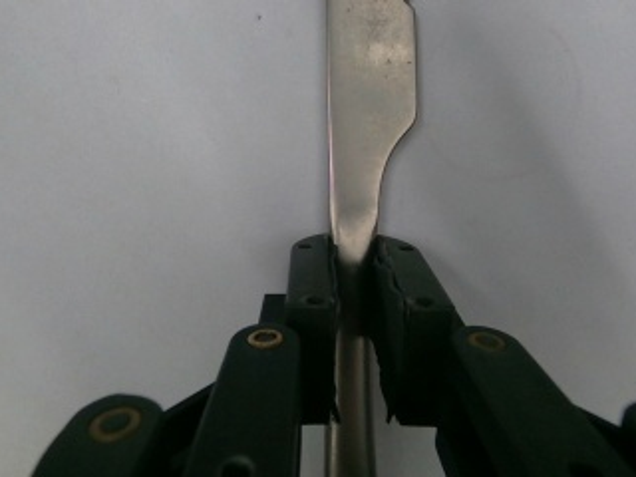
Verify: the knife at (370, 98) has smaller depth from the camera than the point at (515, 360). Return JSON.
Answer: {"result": false}
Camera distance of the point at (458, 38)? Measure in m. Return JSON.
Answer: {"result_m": 0.10}
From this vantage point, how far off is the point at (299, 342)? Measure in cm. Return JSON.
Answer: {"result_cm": 7}
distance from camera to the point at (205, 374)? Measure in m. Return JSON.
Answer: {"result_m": 0.11}
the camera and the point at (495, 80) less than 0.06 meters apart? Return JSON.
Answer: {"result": false}
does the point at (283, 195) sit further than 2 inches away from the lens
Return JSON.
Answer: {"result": true}
